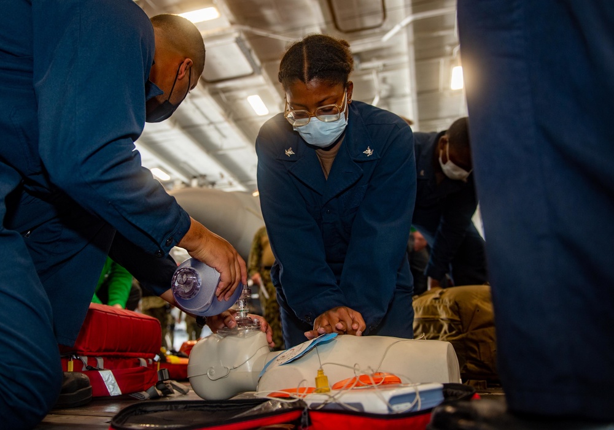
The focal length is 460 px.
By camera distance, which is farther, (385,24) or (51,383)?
(385,24)

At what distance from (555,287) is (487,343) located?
66.8 inches

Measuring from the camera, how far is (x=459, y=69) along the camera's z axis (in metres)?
5.66

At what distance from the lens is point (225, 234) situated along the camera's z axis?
436cm

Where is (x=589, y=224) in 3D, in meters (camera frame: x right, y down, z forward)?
(0.32, 0.01, 0.51)

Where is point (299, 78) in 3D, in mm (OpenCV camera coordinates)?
(-25, -452, 1523)

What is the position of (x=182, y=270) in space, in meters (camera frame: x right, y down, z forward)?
(-0.37, 0.17, 1.37)

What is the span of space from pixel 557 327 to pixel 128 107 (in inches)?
34.0

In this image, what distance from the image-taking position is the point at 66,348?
5.45 feet

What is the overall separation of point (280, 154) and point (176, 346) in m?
10.1

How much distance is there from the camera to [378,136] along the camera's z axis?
1655 mm

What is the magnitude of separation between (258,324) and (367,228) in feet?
1.62

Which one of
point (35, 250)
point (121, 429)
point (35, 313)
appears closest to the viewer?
point (121, 429)

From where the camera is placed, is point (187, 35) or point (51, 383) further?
point (187, 35)

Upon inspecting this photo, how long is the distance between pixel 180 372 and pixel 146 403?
1581 mm

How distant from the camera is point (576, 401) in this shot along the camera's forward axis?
493 mm

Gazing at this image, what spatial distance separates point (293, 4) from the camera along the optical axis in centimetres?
450

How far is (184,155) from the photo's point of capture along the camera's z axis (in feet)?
26.8

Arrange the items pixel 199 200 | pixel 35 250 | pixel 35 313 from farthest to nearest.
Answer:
pixel 199 200
pixel 35 250
pixel 35 313

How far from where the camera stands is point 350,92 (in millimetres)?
1686

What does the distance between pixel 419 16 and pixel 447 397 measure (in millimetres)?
4575

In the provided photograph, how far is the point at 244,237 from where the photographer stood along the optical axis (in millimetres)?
4520

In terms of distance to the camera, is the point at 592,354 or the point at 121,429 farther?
the point at 121,429
